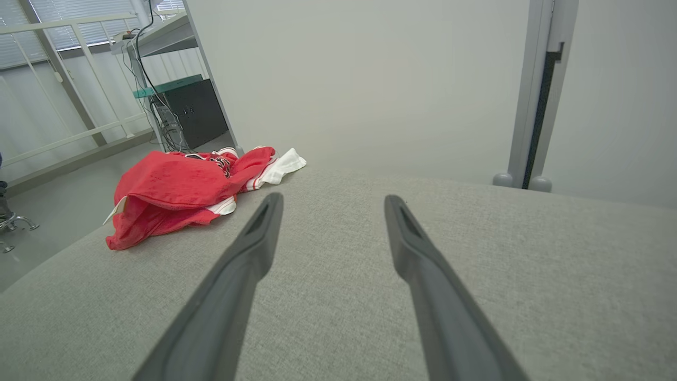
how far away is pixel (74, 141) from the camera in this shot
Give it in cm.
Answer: 219.9 cm.
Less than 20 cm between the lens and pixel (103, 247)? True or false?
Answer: False.
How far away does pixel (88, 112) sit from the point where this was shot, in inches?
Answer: 86.1 in.
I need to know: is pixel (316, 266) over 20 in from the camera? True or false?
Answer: False.
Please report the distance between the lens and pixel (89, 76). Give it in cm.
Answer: 212.4 cm.
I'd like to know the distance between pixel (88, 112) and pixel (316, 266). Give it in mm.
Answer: 3020 mm.
